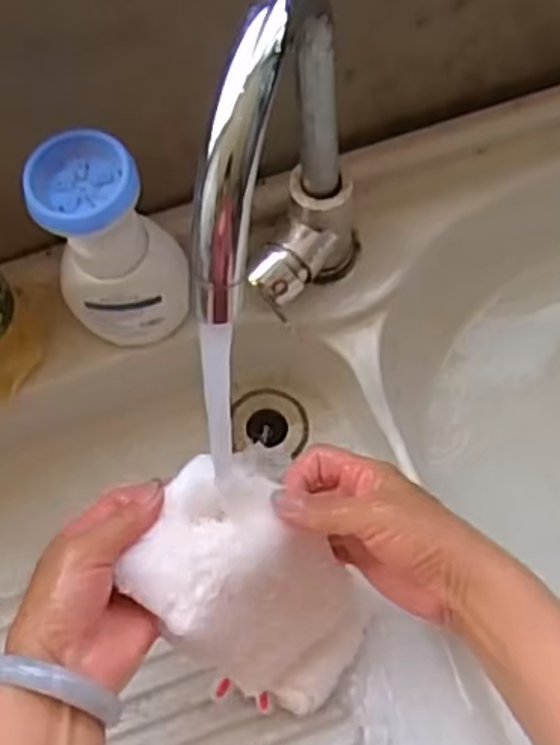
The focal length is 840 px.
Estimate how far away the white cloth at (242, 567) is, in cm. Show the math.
Endpoints: (166, 484), (348, 666)
True span ≈ 16.0 cm
Span in the image = √((348 − 166)² + (666 − 484)²) = 257 px
Depth = focal length × true span ÷ span in the image = 840 × 16.0 ÷ 257 = 52.3 cm
